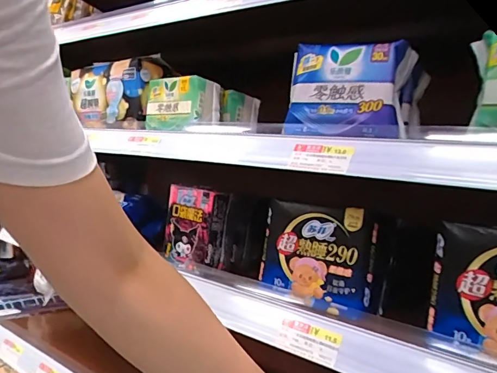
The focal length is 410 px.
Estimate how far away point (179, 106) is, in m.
0.548
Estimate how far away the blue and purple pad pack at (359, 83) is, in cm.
45.1
